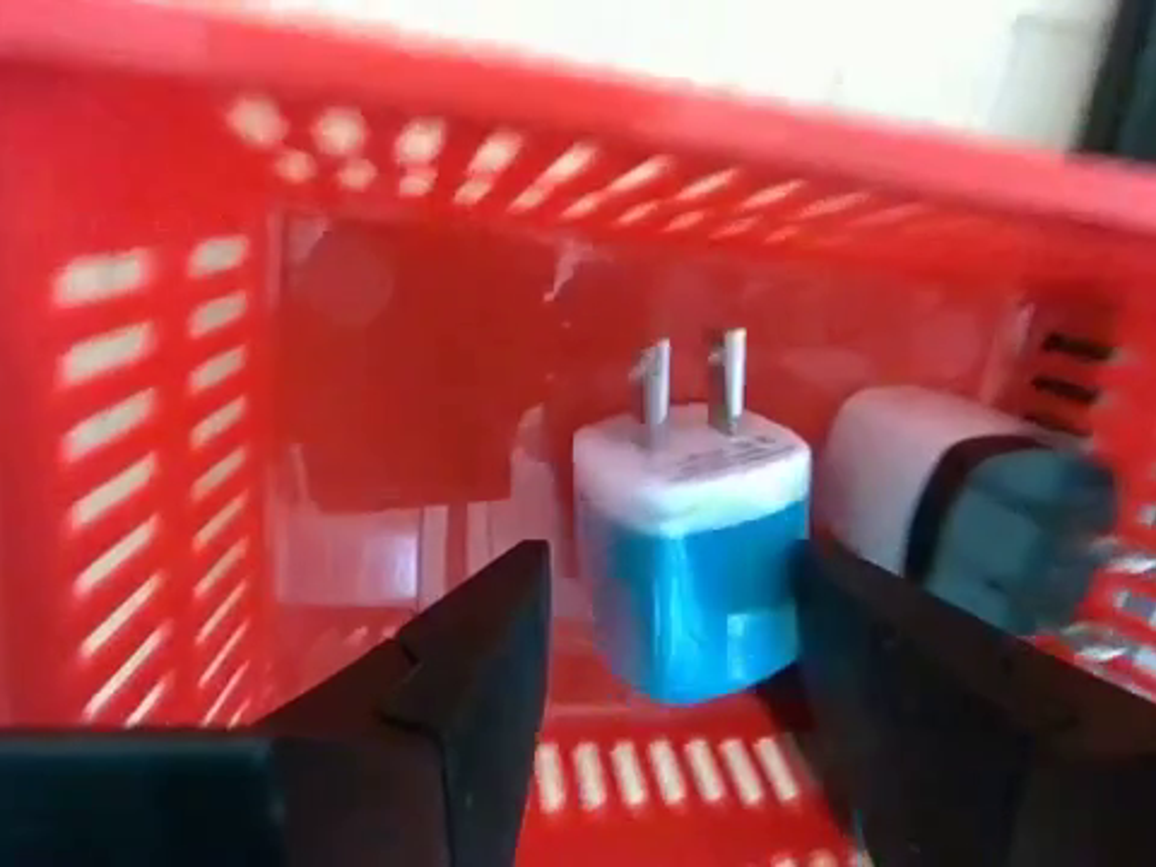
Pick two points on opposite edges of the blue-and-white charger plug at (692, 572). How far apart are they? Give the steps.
True span ≈ 4.4 cm
Edge pixels: (692, 405), (692, 704)
Span in the image = 704 − 405 = 299 px
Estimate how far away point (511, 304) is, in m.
0.11
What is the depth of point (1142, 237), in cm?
7.4
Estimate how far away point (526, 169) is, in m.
0.07
